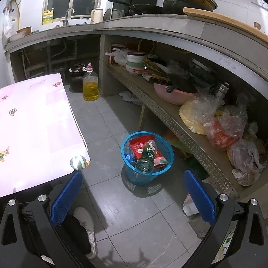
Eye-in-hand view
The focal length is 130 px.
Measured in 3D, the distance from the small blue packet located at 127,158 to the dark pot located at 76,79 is 104.8 centimetres.
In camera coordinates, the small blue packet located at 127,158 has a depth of 58.3 centimetres.
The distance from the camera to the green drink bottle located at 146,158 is 48.7 centimetres.
